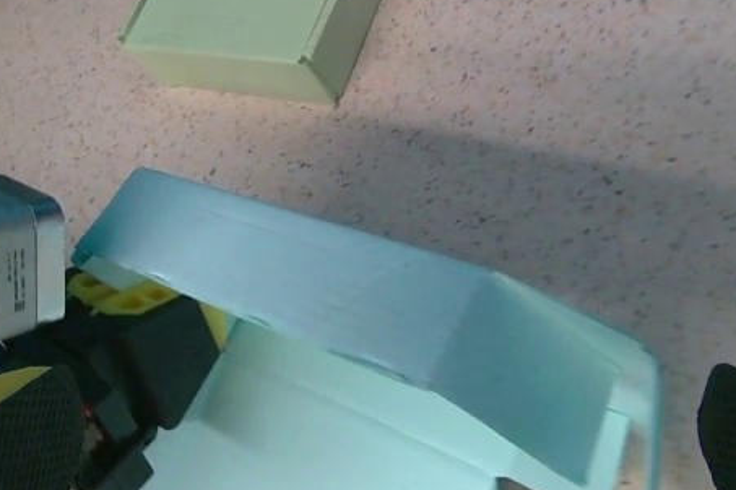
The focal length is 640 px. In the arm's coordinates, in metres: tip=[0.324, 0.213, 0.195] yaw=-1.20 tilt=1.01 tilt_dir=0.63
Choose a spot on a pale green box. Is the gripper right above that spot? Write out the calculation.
Pale green box: pixel (257, 4)
Going straight down, the gripper lands at: (517, 447)
Error right in the image: about -0.135 m
Error up in the image: about 0.241 m
Image right, in the arm's axes = (cos(yaw), sin(yaw)) = (cos(-1.20), sin(-1.20)) = (0.362, -0.932)
Image up, in the arm's axes = (-sin(yaw), cos(yaw)) = (0.932, 0.362)
Move = error right * image right + error up * image up = -0.135 * (0.362, -0.932) + 0.241 * (0.932, 0.362) = (0.176, 0.213) m
Goal = tip + move = (0.324, 0.213) + (0.176, 0.213) = (0.500, 0.426) m
Distance to move = sqrt(0.176^2 + 0.213^2) = 0.276 m
Lined up (within 0.02 m)? 0.276 >= 0.02, so no
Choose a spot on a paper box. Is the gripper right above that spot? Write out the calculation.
Paper box: pixel (380, 437)
Going straight down, the gripper lands at: (517, 447)
Error right in the image: about -0.074 m
Error up in the image: about 0.013 m
Image right, in the arm's axes = (cos(yaw), sin(yaw)) = (cos(-1.20), sin(-1.20)) = (0.362, -0.932)
Image up, in the arm's axes = (-sin(yaw), cos(yaw)) = (0.932, 0.362)
Move = error right * image right + error up * image up = -0.074 * (0.362, -0.932) + 0.013 * (0.932, 0.362) = (-0.015, 0.074) m
Goal = tip + move = (0.324, 0.213) + (-0.015, 0.074) = (0.309, 0.287) m
Distance to move = sqrt((-0.015)^2 + 0.074^2) = 0.076 m
Lined up (within 0.02 m)? 0.076 >= 0.02, so no
